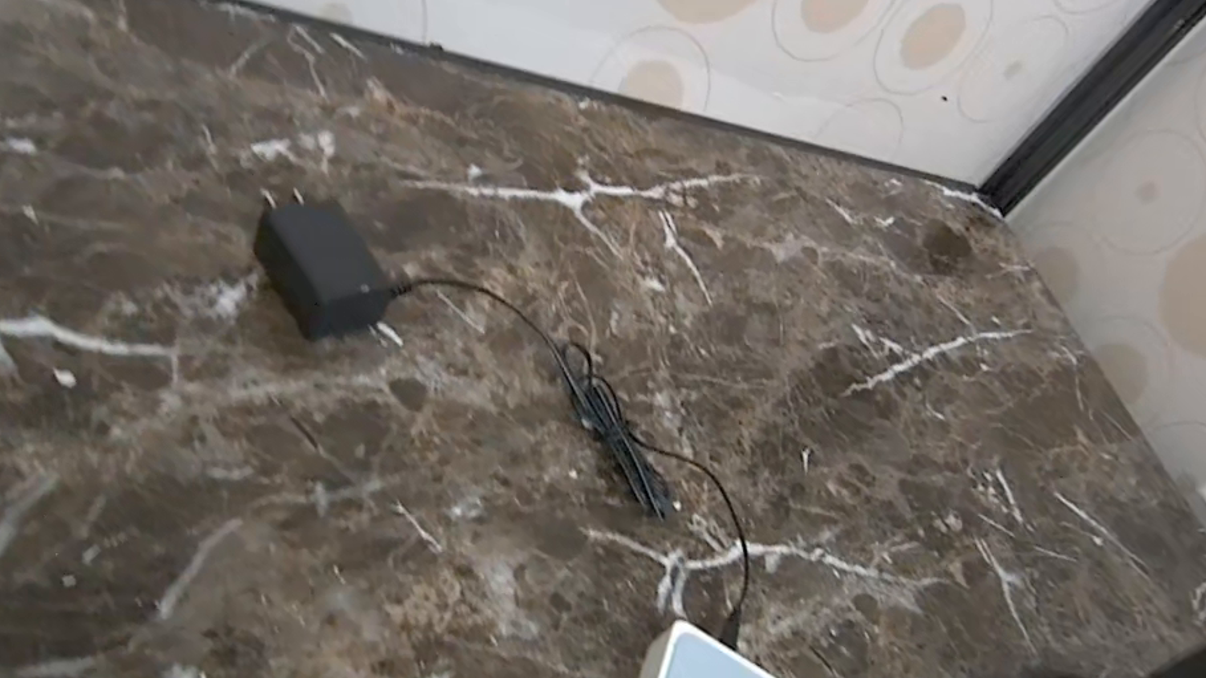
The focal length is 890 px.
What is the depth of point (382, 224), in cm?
42.9
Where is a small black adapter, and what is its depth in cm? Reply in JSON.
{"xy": [312, 250], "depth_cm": 36.4}
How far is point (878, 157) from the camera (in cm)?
82.4
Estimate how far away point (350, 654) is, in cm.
31.1
